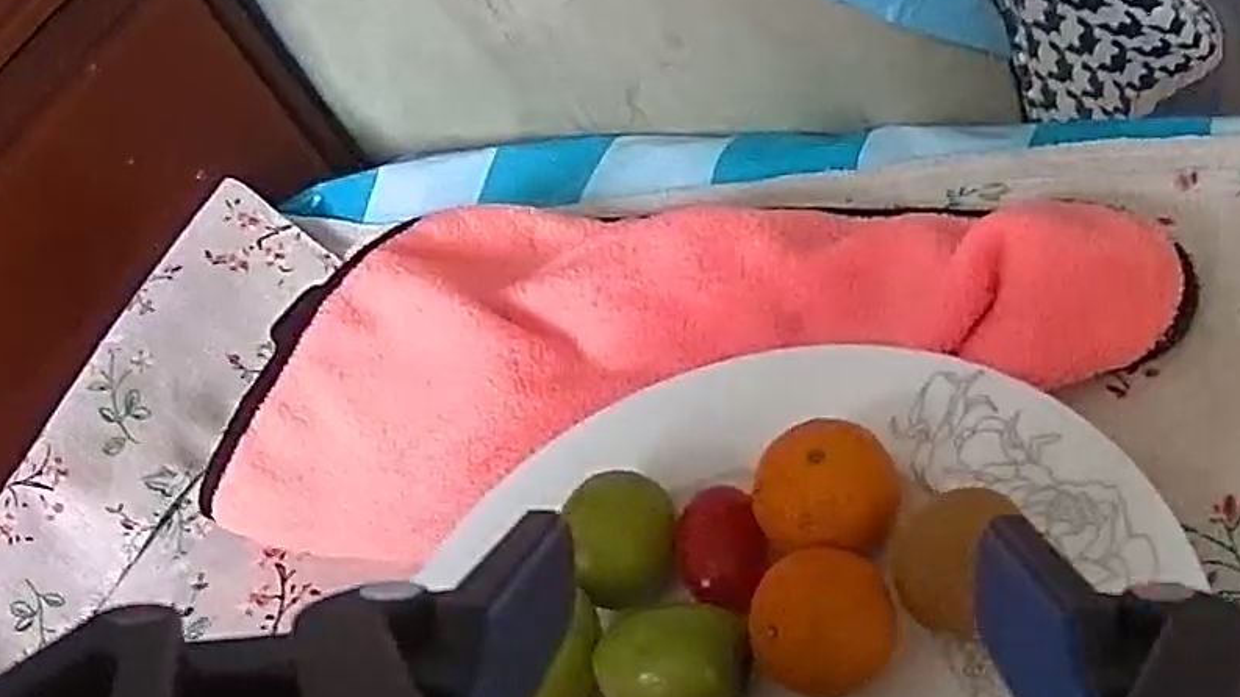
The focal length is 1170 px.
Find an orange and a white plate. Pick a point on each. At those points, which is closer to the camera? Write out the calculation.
Orange: pixel (823, 621), depth ~ 22.5 cm
White plate: pixel (1021, 447), depth ~ 25.1 cm
Compare the depths: 22.5 < 25.1
Answer: orange
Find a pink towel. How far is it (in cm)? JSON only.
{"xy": [662, 341], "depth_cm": 31.5}
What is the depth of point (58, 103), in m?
0.400
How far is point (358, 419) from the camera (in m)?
0.334
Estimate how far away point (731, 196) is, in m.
0.377
